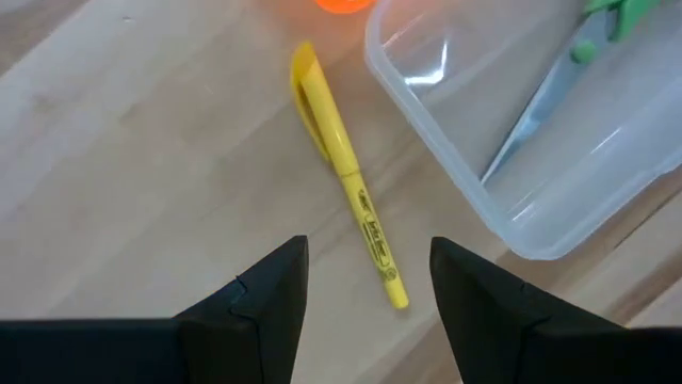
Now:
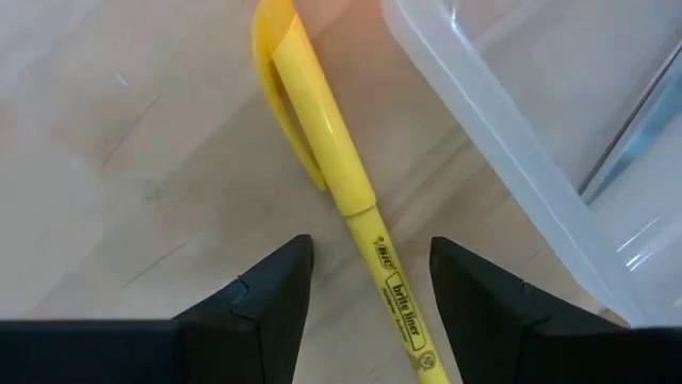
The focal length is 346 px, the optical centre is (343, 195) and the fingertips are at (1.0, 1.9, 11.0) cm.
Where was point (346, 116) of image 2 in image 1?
[343, 115]
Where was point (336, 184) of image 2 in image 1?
[335, 157]
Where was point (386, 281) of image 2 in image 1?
[365, 218]
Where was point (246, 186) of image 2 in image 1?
[280, 158]
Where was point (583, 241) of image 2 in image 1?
[487, 203]
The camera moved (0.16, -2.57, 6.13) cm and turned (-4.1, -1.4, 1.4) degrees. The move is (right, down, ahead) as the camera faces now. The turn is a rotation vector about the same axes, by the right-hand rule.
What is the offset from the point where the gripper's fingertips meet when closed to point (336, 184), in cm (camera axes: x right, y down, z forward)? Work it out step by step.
Match in image 1: (335, 157)
Lens distortion: small
Corrected for the turn = (335, 157) rotated by (4.1, 1.4, -1.4) degrees = (342, 132)
Disparity in y = 132 - 184 = -52 px
Pixels from centre = 132 - 195 = -63 px
Depth = (focal length * move down - pixels from centre * move ahead) / disparity = (346 * (-2.57) - (-63) * 6.13) / (-52) = (-889.22 - (-386.19)) / (-52) = -503.03 / (-52) = 9.7 cm
Right of the camera = (x - centre x) * depth / focal length = (336 - 343) * 9.7 / 346 = -0.2 cm
Down from the camera = (y - centre y) * depth / focal length = (184 - 195) * 9.7 / 346 = -0.3 cm
From the fingertips = (right, down, depth) - fingertips = (-0.2, -0.3, 9.7) - (1.0, 1.9, 11.0) = (-1.2, -2.2, -1.3) cm
Would closing now pinch that exact spot? no
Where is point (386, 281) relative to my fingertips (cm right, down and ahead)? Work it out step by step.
Match in image 1: (365, 218)
Lens distortion: small
Corrected for the turn = (365, 218) rotated by (4.1, 1.4, -1.4) degrees = (374, 193)
Disparity in y = 193 - 281 = -88 px
Pixels from centre = 193 - 195 = -2 px
Depth = (focal length * move down - pixels from centre * move ahead) / disparity = (346 * (-2.57) - (-2) * 6.13) / (-88) = (-889.22 - (-12.26)) / (-88) = -876.96 / (-88) = 10.0 cm
Right of the camera = (x - centre x) * depth / focal length = (386 - 343) * 10.0 / 346 = 1.2 cm
Down from the camera = (y - centre y) * depth / focal length = (281 - 195) * 10.0 / 346 = 2.5 cm
From the fingertips = (right, down, depth) - fingertips = (1.2, 2.5, 10.0) - (1.0, 1.9, 11.0) = (0.2, 0.6, -1.0) cm
Would closing now pinch that exact spot? yes
